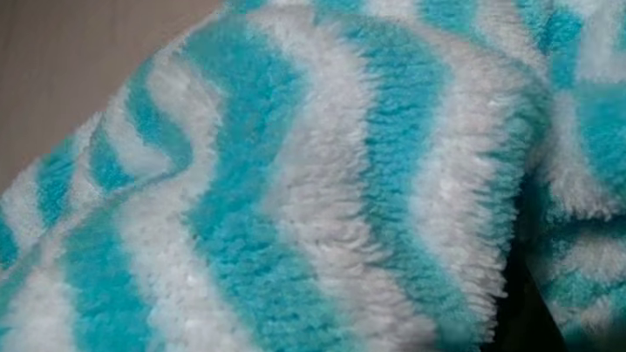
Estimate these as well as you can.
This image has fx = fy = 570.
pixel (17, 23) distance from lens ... 30.7 centimeters.
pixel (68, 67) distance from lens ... 27.2 centimeters.
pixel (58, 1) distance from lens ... 29.8 centimeters.
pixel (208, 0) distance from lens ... 24.6 centimeters.
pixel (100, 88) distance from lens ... 25.5 centimeters.
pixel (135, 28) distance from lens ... 26.1 centimeters.
